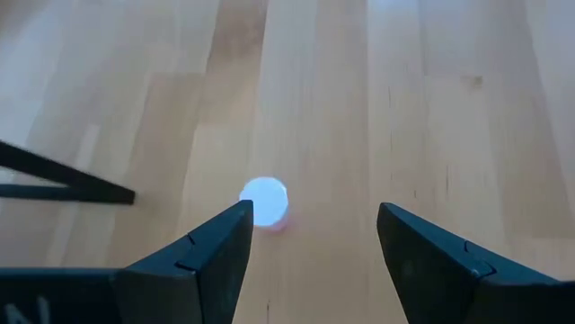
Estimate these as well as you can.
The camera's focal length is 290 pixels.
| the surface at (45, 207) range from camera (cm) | 22.6 |
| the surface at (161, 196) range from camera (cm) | 22.4 |
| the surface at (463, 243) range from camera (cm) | 6.9 |
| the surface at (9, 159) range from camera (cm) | 12.6 |
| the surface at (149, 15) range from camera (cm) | 28.2 |
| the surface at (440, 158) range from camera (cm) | 22.2 |
